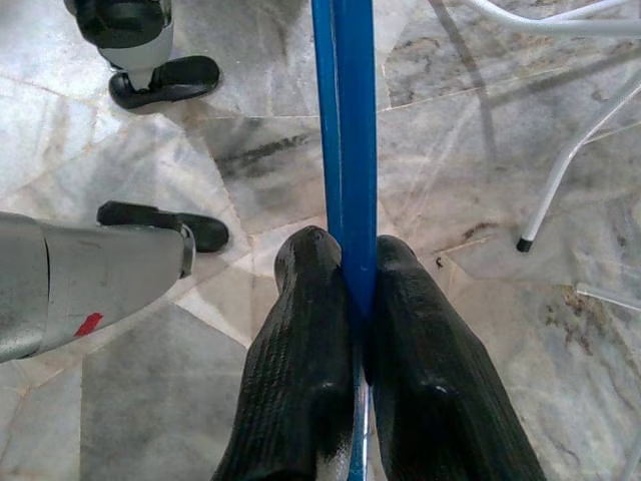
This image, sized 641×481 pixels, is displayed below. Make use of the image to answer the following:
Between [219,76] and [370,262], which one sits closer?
[370,262]

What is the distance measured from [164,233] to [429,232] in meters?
0.558

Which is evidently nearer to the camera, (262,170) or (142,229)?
(142,229)

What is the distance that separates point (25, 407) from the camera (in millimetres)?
712

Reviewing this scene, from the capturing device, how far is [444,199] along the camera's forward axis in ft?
2.634

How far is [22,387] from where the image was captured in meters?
0.709

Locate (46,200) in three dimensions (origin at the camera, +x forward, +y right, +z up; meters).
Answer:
(0.692, -0.473, 0.062)

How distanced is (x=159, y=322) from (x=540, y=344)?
777 millimetres

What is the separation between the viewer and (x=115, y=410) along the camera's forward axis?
2.404ft

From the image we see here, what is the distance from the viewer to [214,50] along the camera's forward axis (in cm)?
71.4

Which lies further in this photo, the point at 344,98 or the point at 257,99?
the point at 257,99

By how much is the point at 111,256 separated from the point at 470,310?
725 mm

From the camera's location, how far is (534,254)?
843mm

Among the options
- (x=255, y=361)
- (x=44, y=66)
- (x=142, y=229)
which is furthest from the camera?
(x=44, y=66)

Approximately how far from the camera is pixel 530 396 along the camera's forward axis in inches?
33.93

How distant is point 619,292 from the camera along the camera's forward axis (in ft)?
2.885

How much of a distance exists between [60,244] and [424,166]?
2.216 ft

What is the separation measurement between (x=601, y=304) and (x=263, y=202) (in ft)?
2.492

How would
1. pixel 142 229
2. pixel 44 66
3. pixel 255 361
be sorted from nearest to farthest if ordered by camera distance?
pixel 255 361, pixel 142 229, pixel 44 66

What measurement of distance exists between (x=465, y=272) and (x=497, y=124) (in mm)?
305

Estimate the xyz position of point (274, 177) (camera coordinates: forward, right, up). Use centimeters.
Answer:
(74.0, -8.4, 10.8)

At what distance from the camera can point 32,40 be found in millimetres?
680

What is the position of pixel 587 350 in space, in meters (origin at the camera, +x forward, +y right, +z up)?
(0.875, 0.584, -0.247)
